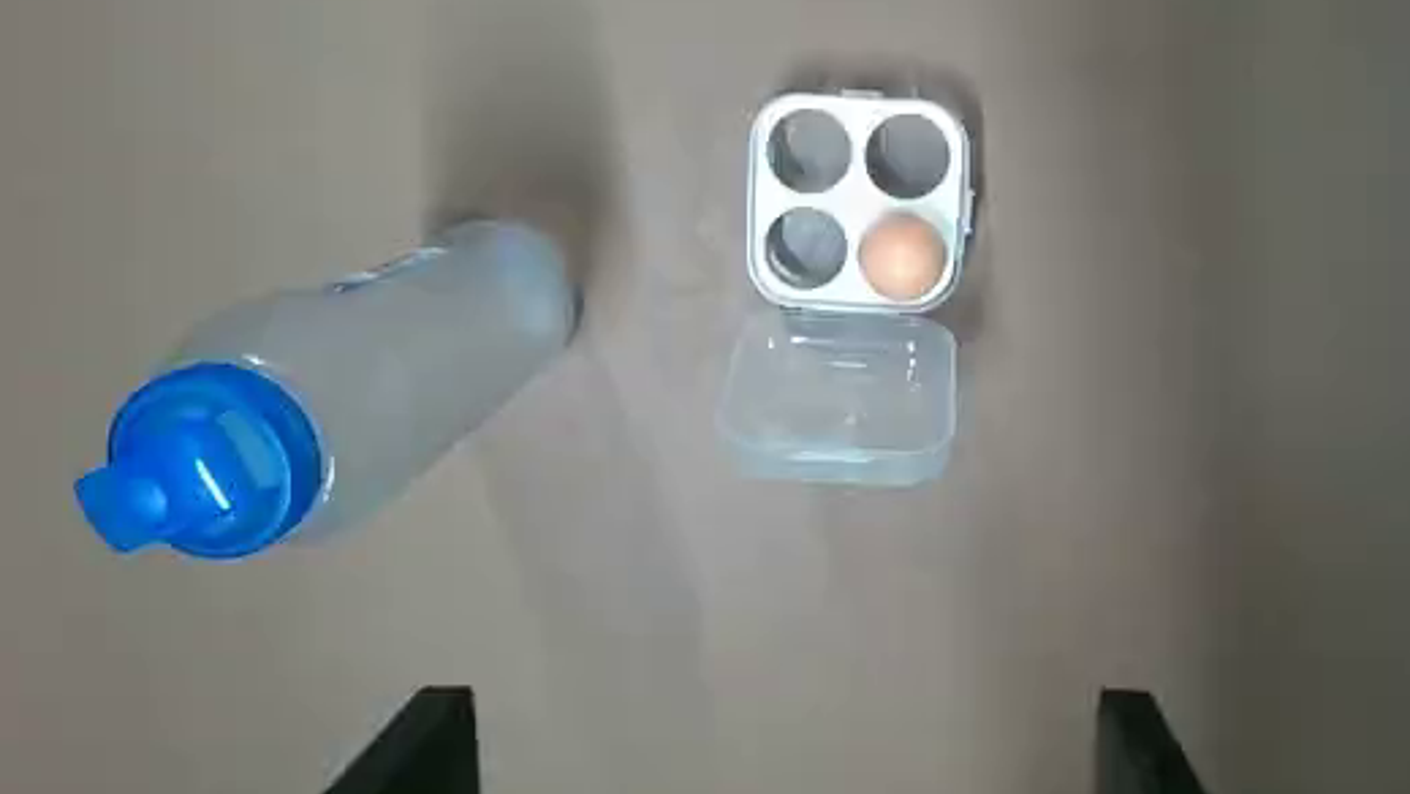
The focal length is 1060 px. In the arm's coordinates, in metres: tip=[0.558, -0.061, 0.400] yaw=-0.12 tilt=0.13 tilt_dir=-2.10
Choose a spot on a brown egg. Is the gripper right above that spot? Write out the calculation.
Brown egg: at (903, 254)
Spot straight below the gripper: (883, 287)
Gap right in the picture ≈ 0.009 m
Gap up in the picture ≈ 0.017 m
Picture right, in the arm's axes = (cos(yaw), sin(yaw)) = (cos(-0.12), sin(-0.12)) = (0.993, -0.120)
Picture up, in the arm's axes = (-sin(yaw), cos(yaw)) = (0.120, 0.993)
Move = gap right × picture right + gap up × picture up = 0.009 × (0.993, -0.120) + 0.017 × (0.120, 0.993) = (0.011, 0.016) m
New position = tip + move = (0.558, -0.061) + (0.011, 0.016) = (0.569, -0.045) m
Length of the move = √(0.011² + 0.016²) = 0.019 m
Lined up (within 0.02 m)? 0.019 < 0.02, so yes
